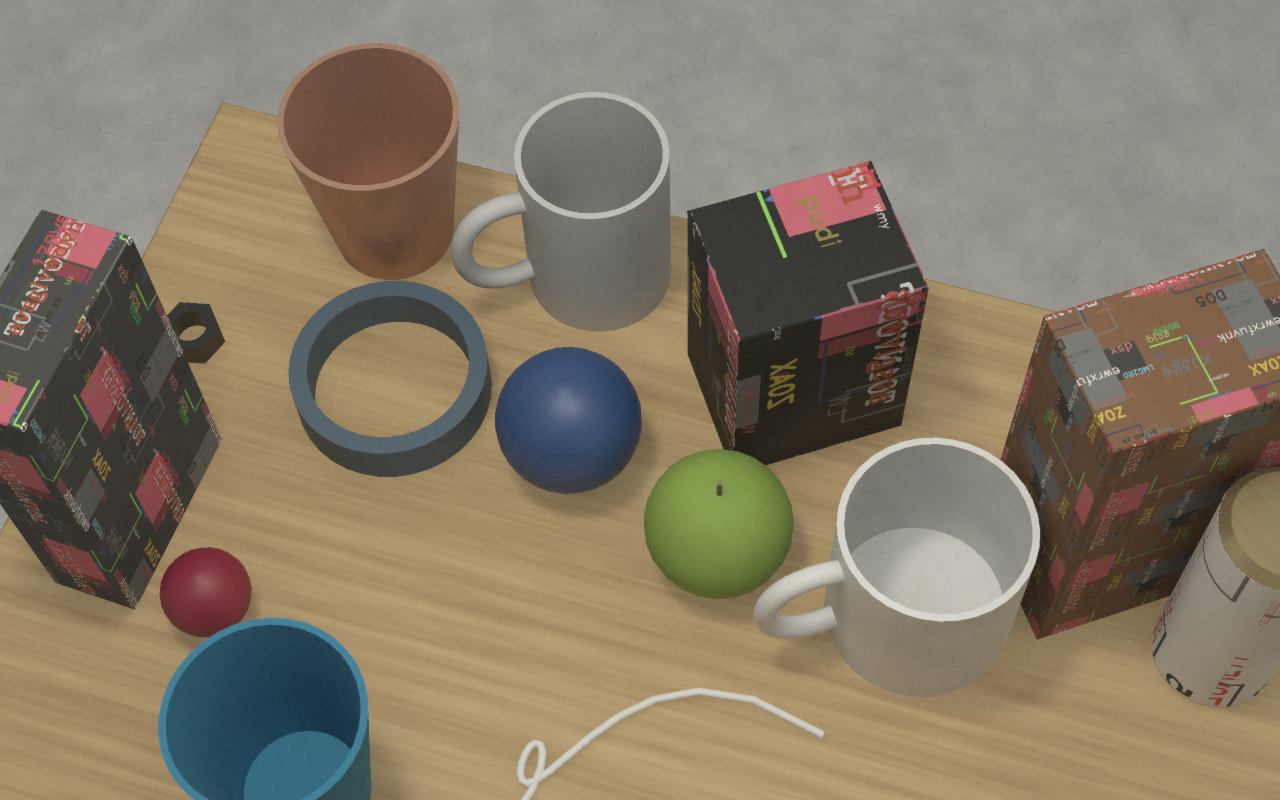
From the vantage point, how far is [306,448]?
3.058 feet

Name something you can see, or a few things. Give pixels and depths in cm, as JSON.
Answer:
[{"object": "nut", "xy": [197, 317], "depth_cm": 95.9}, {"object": "mug", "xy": [922, 558], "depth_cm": 89.3}]

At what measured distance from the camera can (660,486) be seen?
0.86 meters

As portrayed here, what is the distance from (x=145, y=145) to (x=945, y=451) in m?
1.26

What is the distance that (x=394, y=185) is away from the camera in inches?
34.95

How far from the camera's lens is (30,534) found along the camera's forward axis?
85.0 centimetres

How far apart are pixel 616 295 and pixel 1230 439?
30.6 centimetres

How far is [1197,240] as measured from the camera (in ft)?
6.00

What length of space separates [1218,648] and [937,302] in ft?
0.77

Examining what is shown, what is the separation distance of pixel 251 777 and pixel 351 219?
0.841 feet

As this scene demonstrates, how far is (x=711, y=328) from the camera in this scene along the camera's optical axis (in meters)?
0.87

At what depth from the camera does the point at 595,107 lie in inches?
35.92

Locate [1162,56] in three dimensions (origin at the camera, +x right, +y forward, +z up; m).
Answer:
(0.510, 1.933, 0.335)

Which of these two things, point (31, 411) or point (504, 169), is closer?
point (31, 411)

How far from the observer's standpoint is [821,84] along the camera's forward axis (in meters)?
1.93

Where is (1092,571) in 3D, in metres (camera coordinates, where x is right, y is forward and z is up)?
(0.188, 0.823, -0.071)

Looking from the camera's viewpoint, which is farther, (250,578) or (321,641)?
(250,578)

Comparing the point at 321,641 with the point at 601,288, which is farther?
the point at 601,288
